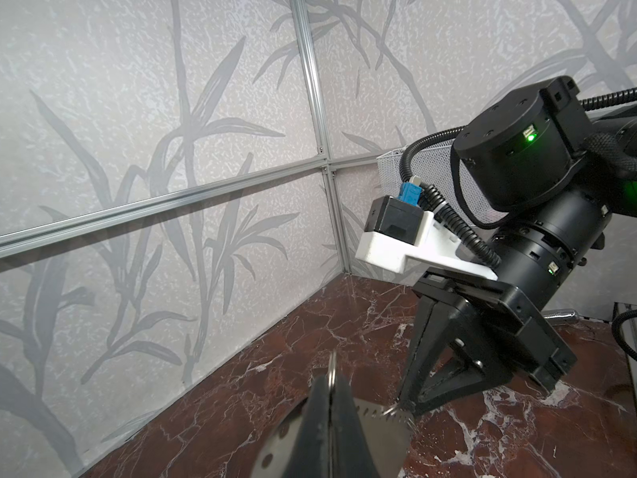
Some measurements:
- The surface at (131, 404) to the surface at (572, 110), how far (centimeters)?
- Roughly 79.7 cm
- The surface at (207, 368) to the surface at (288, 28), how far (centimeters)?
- Roughly 92.5 cm
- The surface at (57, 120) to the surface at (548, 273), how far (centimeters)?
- Roughly 71.0 cm
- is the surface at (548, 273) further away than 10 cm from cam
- Yes
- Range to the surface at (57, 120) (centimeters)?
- Roughly 48.3 cm
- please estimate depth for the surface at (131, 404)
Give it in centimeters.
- Roughly 57.6 cm
